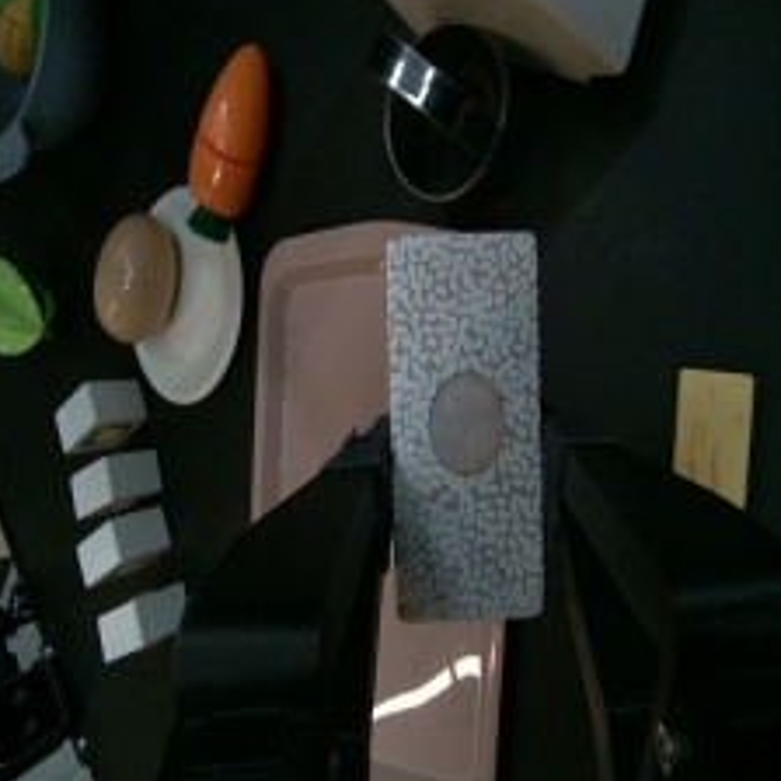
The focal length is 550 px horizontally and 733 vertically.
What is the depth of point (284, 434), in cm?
32.9
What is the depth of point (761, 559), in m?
0.075
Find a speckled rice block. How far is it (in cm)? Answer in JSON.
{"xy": [468, 416], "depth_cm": 12.2}
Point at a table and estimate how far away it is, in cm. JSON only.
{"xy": [775, 207], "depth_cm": 21.4}
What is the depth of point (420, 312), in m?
0.122
